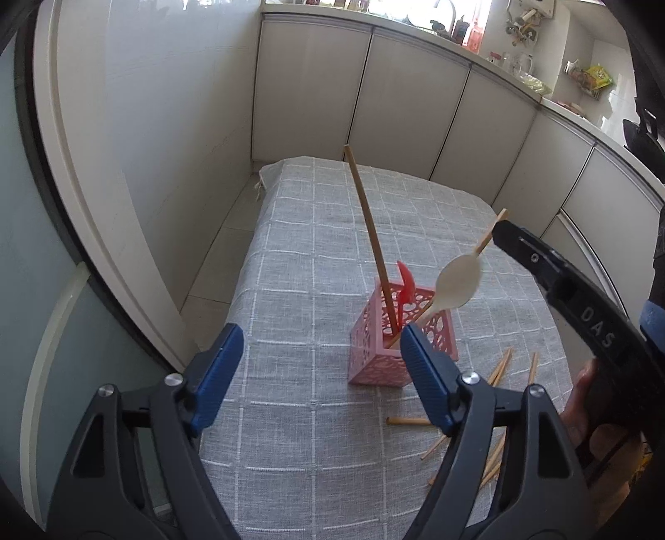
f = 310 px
Question: The spot at pixel 322,194 is it farther from camera than the spot at pixel 133,284? Return a boolean.
Answer: true

Question: How far is the spot at pixel 322,194 located from the spot at pixel 317,89?
Answer: 0.574 m

Question: Is the spot at pixel 317,89 nearer to the camera than the spot at pixel 284,314, or the other way round?
Answer: the spot at pixel 284,314

